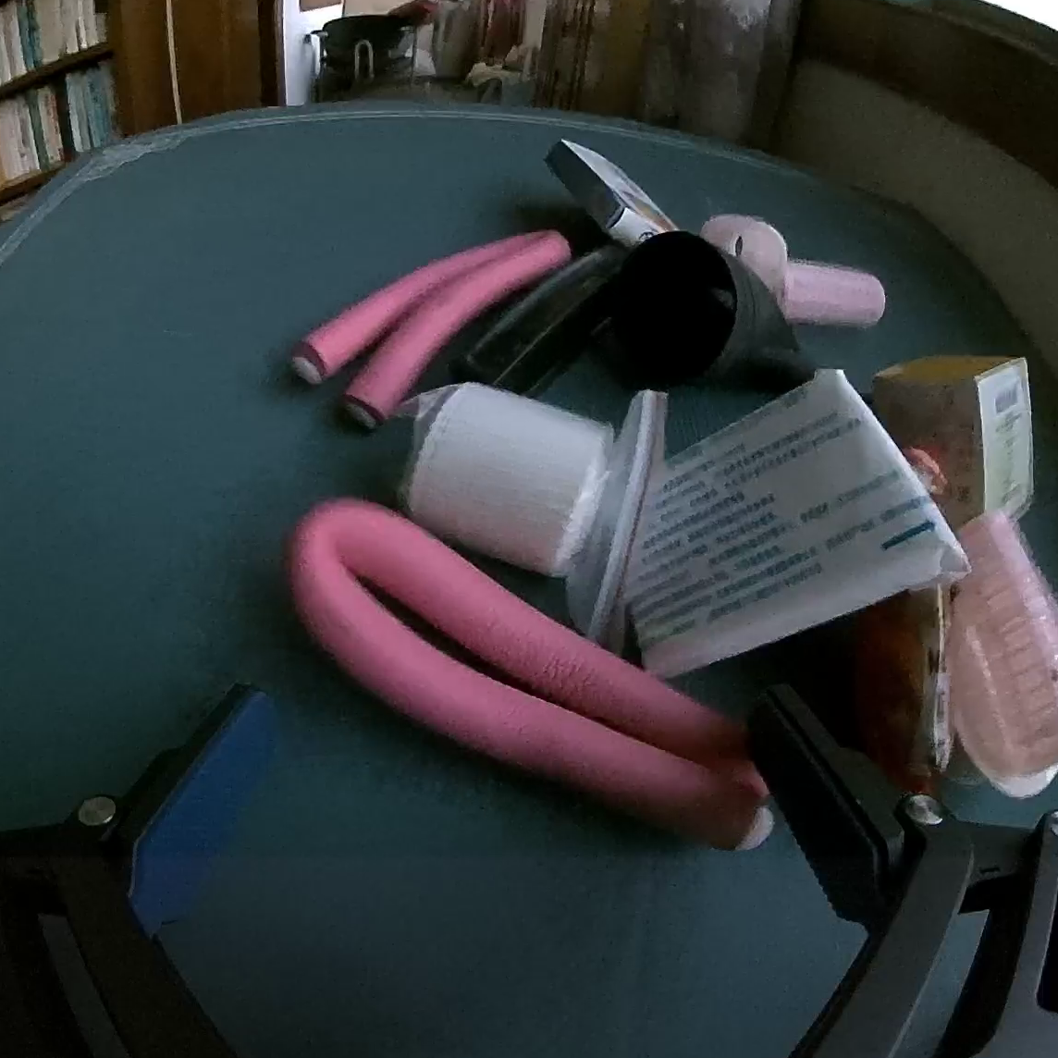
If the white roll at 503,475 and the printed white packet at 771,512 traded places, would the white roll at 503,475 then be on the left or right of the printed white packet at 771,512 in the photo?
right
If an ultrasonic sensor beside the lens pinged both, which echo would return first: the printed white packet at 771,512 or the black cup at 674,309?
the printed white packet
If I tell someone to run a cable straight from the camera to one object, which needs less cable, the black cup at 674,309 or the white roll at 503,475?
the white roll
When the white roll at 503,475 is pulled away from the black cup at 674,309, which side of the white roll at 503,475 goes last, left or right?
right
